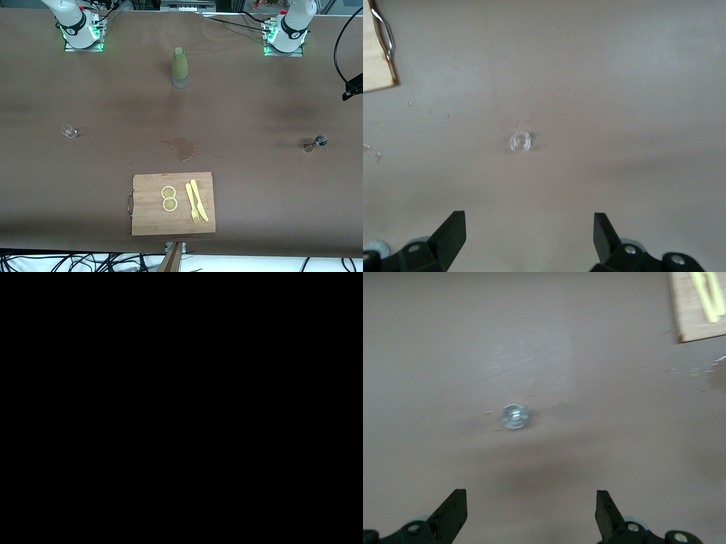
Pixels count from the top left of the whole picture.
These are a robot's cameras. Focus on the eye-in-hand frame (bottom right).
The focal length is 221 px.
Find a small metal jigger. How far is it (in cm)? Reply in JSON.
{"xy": [514, 416], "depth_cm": 54.7}
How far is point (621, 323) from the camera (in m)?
0.544
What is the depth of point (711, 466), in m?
0.592
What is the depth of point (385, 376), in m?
0.519
